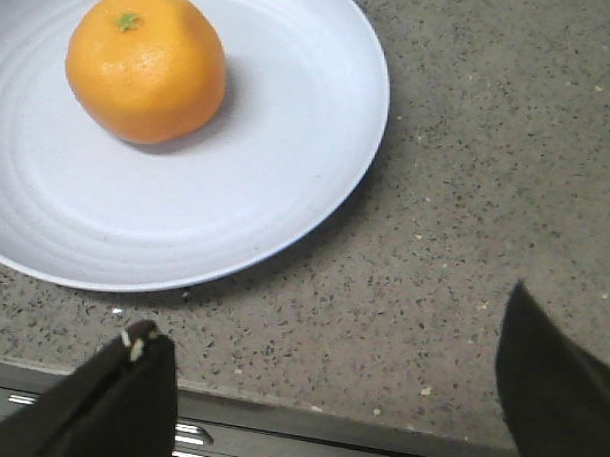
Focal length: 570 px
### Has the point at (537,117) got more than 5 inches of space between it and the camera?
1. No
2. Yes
2

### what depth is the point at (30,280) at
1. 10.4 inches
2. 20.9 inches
1

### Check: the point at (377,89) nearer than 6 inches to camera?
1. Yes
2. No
2

